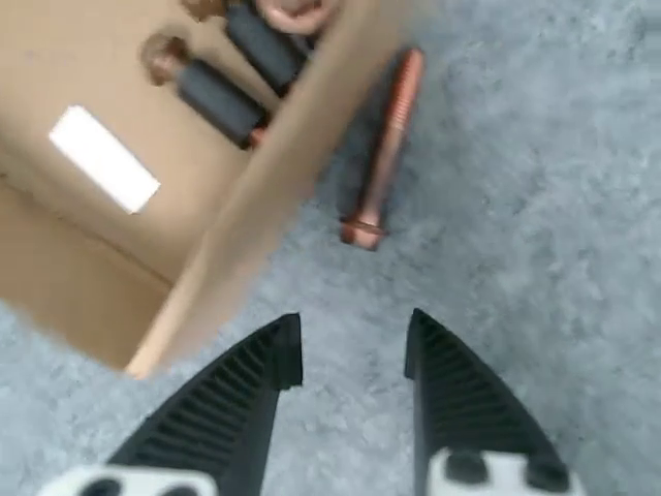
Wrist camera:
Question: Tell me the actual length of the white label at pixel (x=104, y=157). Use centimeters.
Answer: about 5.1 centimeters

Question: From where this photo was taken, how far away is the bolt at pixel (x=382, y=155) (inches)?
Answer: about 6.7 inches

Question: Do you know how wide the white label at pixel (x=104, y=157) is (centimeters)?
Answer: about 2.1 centimeters

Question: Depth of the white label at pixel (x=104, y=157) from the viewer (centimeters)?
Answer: about 19.6 centimeters

